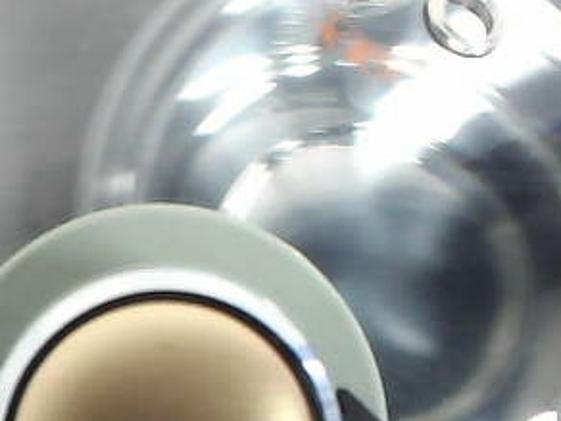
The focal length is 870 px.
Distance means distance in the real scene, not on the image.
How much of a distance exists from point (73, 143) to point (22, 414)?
0.334 metres

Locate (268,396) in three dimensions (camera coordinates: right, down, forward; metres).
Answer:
(-0.002, 0.023, 0.107)

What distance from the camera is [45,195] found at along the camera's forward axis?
0.415 m

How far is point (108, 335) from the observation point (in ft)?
0.345

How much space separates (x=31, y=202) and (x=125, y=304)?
32.3 cm

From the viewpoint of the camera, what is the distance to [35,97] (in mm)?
426

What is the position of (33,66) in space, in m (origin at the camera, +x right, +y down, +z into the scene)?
(-0.124, -0.073, 0.430)

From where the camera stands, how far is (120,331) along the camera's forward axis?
4.16 inches

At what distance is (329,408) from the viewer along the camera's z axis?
0.111 meters

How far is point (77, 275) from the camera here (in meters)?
0.118

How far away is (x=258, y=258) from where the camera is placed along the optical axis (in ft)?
0.418

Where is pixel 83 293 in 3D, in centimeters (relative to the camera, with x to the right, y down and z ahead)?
(-2.4, 1.0, 10.7)

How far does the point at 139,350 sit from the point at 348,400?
3.3cm

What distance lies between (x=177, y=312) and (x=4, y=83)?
350mm

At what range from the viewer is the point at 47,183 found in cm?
41.6

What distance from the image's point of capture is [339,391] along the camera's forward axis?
0.404 feet

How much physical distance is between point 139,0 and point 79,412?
1.226 feet
